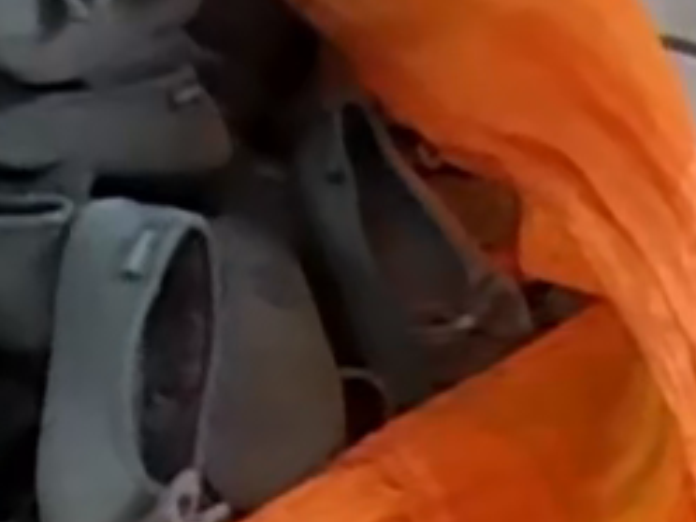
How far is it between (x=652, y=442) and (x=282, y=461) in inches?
7.94

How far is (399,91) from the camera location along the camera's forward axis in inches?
42.74

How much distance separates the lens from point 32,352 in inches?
36.02

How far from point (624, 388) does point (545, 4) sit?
0.214 metres

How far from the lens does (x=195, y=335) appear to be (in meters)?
0.923

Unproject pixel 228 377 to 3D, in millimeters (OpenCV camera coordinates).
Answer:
(-64, 62, 939)

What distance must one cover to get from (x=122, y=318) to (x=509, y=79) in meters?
0.250

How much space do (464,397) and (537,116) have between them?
6.09 inches

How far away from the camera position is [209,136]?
1.086m

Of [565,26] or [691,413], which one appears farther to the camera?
[565,26]

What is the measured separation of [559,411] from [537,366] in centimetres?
2.9

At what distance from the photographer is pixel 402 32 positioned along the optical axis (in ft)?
3.541

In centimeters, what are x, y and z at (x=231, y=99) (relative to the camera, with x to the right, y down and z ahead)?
(-7.8, -10.8, 118.2)

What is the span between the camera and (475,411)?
37.15 inches

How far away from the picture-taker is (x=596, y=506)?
3.209 feet

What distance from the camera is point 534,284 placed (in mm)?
1063

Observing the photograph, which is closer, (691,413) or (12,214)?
(691,413)

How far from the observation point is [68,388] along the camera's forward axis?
0.853m

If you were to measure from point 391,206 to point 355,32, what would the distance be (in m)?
0.132

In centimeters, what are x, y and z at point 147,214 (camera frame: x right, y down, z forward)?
(-10.2, -2.4, 89.2)

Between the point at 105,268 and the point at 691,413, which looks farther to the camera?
the point at 105,268
